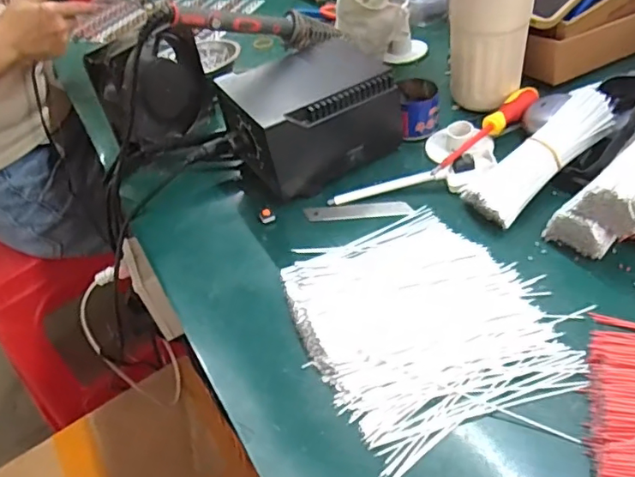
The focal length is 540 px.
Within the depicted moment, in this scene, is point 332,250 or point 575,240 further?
point 332,250

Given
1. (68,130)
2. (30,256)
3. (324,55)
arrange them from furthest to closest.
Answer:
(30,256)
(68,130)
(324,55)

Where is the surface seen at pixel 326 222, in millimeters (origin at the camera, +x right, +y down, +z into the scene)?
(8, -14, 485)

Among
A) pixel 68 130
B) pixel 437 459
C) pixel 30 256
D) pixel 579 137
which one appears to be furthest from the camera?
pixel 30 256

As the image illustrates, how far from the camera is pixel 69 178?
0.854m

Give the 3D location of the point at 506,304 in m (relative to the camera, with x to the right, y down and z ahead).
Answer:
(0.134, 0.046, 0.379)

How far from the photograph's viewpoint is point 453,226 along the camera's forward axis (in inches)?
17.77

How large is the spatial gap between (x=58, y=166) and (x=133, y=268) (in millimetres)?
397

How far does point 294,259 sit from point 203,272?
0.076 meters

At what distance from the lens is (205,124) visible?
61.8 centimetres

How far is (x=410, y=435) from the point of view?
333 millimetres

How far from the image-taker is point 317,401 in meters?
0.360

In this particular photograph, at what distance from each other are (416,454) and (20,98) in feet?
2.419

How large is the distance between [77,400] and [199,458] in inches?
20.97

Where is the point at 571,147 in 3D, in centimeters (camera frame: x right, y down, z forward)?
(21.5, -7.6, 45.0)

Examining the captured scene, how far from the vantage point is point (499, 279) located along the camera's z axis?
400 mm

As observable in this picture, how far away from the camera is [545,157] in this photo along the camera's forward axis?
17.68 inches

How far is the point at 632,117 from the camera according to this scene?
1.469ft

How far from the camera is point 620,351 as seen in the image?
34.1cm

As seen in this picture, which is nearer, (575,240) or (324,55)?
(575,240)

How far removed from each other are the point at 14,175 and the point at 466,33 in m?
0.683

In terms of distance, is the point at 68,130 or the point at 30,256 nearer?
the point at 68,130

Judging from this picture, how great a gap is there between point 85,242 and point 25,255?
93mm
